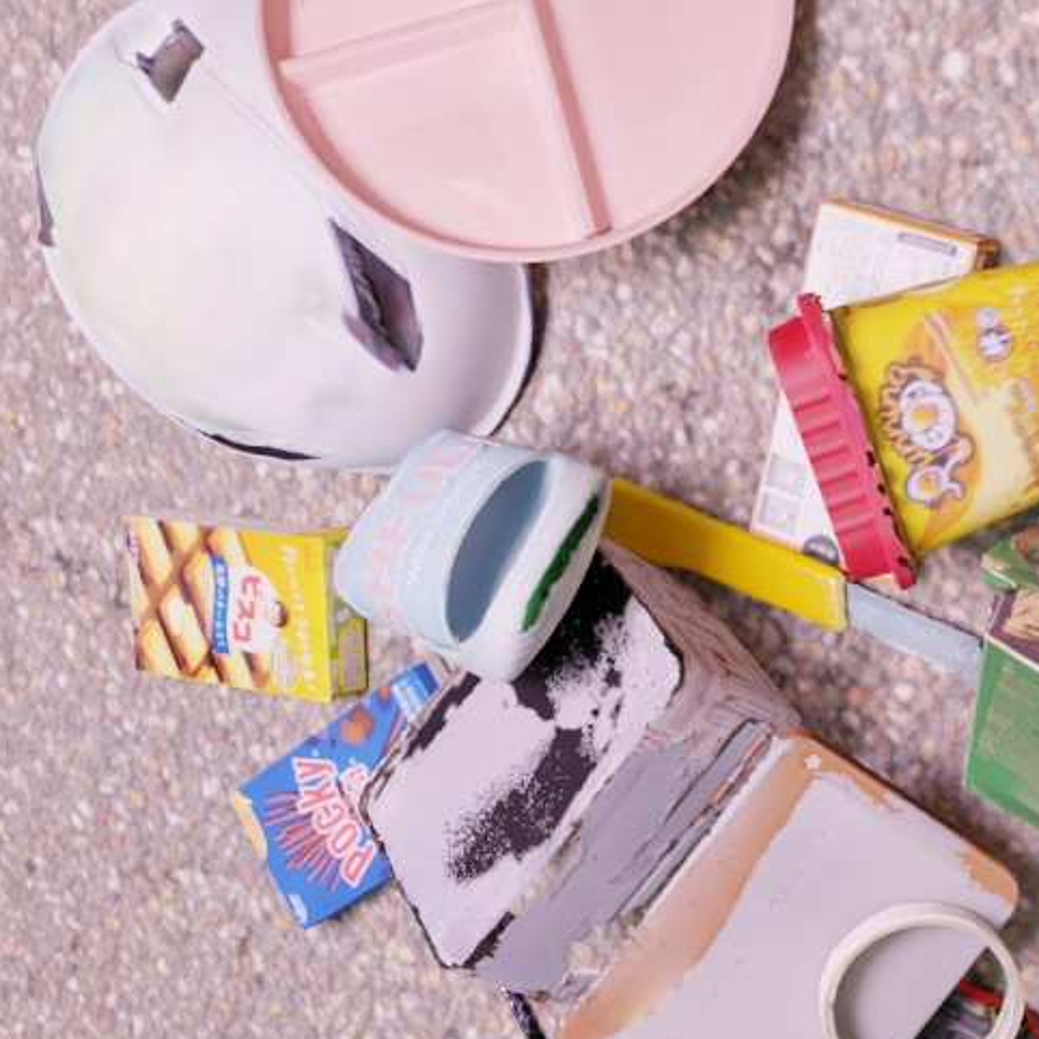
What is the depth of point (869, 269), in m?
0.838
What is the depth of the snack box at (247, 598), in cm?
104.2
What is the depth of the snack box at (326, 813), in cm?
102.7
